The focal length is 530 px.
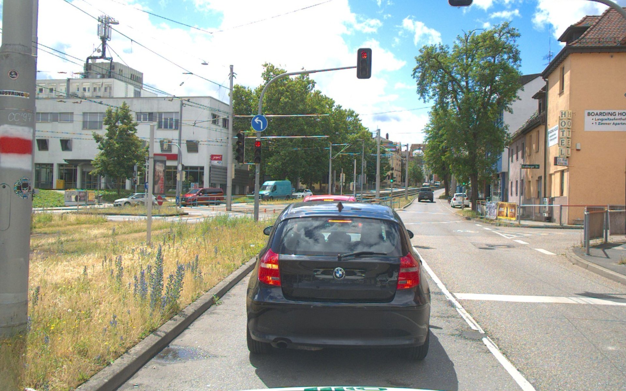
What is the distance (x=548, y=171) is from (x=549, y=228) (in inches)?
299

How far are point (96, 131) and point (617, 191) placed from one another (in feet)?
212

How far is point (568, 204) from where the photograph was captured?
83.1 feet

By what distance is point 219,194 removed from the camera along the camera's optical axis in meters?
58.0

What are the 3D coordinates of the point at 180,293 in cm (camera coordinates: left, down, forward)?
(168, 117, 640)

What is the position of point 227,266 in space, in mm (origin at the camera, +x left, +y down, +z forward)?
(1655, 1293, 9584)

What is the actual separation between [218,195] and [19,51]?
53877 mm

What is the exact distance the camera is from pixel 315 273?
4.43 meters

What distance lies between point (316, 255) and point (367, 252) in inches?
17.3

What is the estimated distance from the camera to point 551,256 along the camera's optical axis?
13.5 m

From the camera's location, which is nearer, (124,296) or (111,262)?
(124,296)

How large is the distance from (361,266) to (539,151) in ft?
106

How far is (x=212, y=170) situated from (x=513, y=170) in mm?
38846

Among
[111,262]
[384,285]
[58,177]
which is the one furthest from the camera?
[58,177]

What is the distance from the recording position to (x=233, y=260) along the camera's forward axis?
33.6ft

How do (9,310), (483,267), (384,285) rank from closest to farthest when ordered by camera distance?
(384,285) < (9,310) < (483,267)

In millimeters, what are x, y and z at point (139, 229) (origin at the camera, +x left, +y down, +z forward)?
(6554, 1306, 19264)

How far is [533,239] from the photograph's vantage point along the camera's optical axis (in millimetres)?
18432

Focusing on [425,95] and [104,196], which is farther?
[104,196]

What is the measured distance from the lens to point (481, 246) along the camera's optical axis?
16.1 m

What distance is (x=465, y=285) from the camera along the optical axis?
9.15 metres

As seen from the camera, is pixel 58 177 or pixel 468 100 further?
pixel 58 177

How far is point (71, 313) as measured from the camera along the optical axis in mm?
5634
